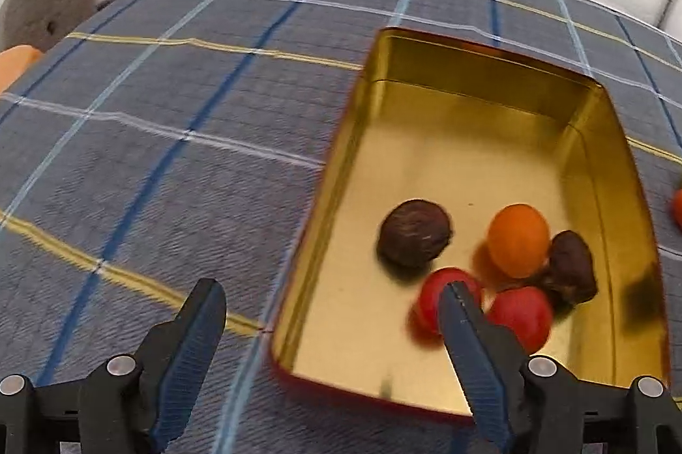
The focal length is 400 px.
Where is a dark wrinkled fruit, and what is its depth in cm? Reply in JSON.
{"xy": [416, 229], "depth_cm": 18.8}
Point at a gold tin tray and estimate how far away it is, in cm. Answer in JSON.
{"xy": [474, 129], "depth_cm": 27.0}
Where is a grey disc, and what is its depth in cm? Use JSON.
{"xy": [47, 6], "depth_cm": 112.6}
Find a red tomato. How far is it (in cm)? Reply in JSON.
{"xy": [521, 309], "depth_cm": 16.0}
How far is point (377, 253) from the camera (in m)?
0.209
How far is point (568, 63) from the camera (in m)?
0.343
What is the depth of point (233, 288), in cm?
19.4
